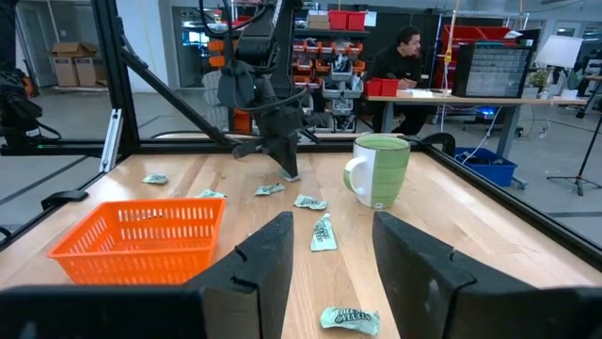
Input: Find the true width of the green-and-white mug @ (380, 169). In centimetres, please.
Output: 9.1 centimetres.
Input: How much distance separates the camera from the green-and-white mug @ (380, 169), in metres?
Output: 0.456 metres.
